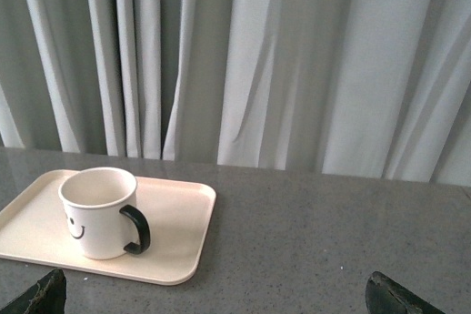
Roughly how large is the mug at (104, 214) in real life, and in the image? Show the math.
Actual size ≈ 11.9 cm
Endpoints: (93, 168), (115, 256)
Size in the image = √((115 − 93)² + (256 − 168)²) = 91 px
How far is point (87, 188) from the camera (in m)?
0.471
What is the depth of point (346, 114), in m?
0.583
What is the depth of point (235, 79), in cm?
58.3
